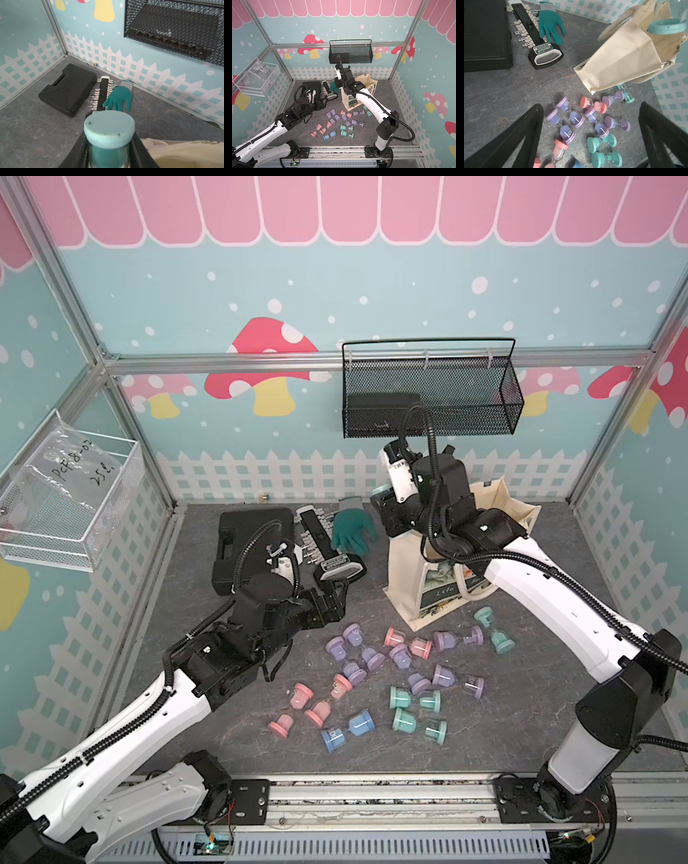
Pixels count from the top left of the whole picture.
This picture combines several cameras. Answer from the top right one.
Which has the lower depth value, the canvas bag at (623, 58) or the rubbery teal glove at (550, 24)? the canvas bag
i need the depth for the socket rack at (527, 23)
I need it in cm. 33.2 cm
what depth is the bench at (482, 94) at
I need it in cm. 24.9 cm
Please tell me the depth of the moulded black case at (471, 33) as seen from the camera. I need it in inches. 8.9 in
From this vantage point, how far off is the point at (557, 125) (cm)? 31.4 cm
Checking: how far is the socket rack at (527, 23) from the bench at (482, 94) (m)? 0.264 m
